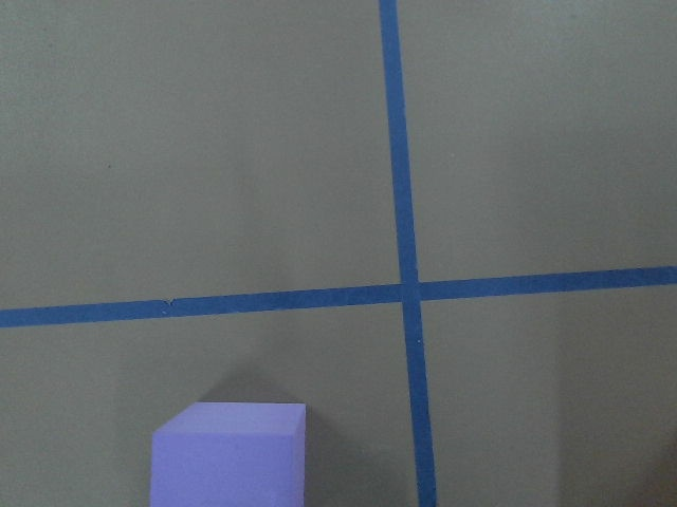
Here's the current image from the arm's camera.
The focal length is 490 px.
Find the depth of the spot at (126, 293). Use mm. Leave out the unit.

274

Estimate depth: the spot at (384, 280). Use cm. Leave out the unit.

27.1

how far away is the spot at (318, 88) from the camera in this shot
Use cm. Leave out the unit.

28.0

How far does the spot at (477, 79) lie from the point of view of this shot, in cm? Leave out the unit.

27.8

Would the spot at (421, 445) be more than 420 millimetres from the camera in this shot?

no

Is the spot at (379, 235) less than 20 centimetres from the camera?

no

